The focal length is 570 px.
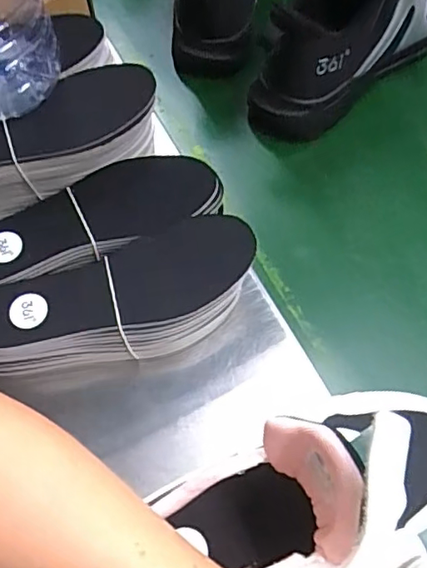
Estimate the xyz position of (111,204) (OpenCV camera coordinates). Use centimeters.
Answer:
(-8.1, -6.2, 44.5)

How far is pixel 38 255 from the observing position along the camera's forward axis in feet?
1.406

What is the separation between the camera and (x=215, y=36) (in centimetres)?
56.9

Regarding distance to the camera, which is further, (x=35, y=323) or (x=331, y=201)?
(x=331, y=201)

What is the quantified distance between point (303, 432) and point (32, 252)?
253 millimetres

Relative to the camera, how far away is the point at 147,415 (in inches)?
16.74

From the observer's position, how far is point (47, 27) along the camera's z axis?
0.427 m

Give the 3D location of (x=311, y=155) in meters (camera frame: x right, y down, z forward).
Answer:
(0.094, -0.124, 0.561)

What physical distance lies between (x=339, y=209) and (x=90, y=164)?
227 millimetres

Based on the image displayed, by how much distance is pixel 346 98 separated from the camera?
0.547 m

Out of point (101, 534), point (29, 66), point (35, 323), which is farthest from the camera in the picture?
point (29, 66)

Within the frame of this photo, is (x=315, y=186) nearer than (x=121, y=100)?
No

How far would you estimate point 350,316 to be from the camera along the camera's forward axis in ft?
1.583

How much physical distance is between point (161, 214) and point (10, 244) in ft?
0.392

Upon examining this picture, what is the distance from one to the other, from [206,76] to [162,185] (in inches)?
8.34

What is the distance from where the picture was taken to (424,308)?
47.6 centimetres

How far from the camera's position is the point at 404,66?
58.1cm

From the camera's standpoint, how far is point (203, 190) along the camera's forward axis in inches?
17.39

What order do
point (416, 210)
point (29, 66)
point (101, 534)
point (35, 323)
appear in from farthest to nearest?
point (416, 210), point (29, 66), point (35, 323), point (101, 534)

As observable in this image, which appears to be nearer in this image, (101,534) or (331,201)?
(101,534)

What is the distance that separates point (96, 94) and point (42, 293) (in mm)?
167

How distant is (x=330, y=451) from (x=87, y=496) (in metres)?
0.115

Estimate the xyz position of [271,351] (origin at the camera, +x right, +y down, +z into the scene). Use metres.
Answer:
(0.043, 0.051, 0.440)
